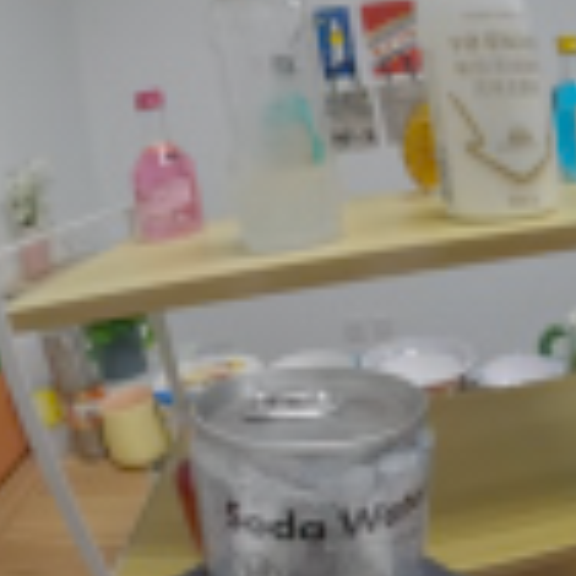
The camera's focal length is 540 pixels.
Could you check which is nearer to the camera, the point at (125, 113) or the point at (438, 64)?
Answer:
point at (438, 64)
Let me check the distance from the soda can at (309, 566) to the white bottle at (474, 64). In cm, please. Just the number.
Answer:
18.7
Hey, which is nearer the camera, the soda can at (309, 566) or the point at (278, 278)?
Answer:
soda can at (309, 566)
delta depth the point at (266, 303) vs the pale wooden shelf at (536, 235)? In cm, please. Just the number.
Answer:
195.6
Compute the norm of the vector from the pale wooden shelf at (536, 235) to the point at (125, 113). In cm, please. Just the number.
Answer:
206.0
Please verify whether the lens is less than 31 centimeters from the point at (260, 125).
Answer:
Yes.
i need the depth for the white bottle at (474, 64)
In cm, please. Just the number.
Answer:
19.1
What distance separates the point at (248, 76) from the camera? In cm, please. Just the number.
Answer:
20.1
